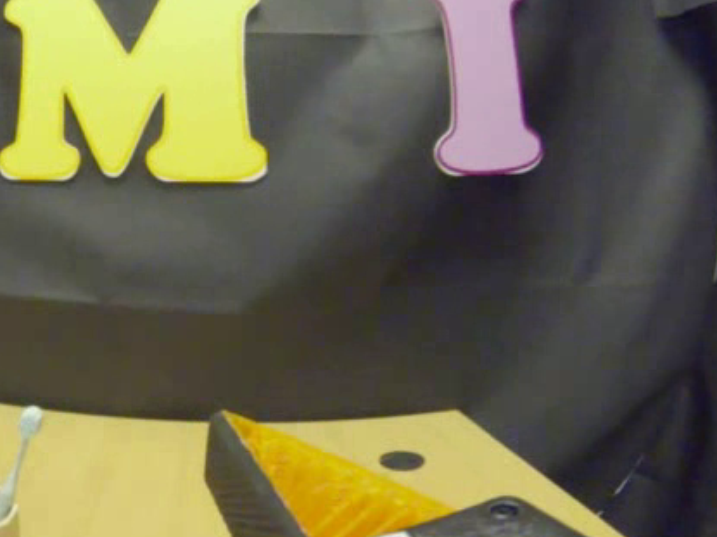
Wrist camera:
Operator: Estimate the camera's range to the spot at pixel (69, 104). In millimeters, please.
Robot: 616mm.
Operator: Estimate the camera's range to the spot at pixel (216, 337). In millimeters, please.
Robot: 663mm.
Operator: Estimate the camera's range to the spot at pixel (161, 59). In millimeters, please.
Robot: 643mm.
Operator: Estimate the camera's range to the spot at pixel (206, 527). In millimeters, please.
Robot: 456mm.
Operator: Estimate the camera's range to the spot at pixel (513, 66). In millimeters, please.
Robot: 675mm.
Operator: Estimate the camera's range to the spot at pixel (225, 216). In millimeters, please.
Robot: 657mm.
